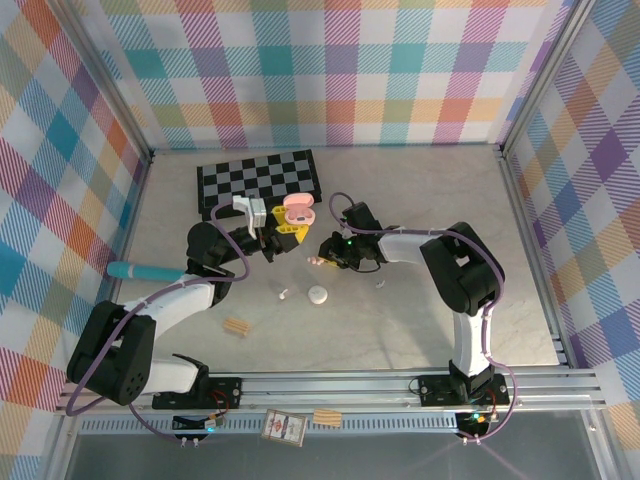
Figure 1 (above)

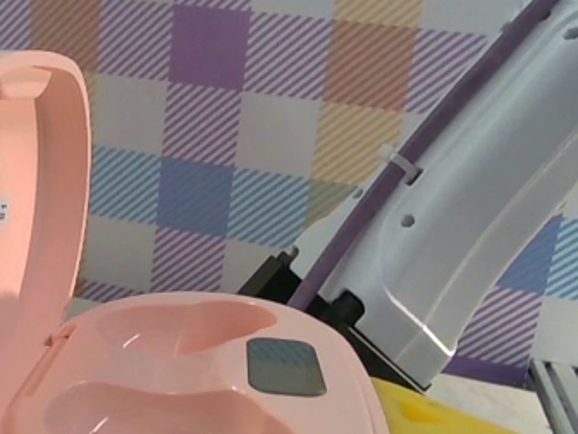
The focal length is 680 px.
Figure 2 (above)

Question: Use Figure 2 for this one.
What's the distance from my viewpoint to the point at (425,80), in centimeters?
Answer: 72.8 cm

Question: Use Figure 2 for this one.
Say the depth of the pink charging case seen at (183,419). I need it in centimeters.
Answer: 7.2 cm

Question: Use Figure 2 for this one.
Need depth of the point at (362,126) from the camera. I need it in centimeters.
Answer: 75.0 cm

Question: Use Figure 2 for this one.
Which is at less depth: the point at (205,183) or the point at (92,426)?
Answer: the point at (92,426)

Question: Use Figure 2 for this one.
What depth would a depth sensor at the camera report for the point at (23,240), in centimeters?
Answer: 9.4 cm

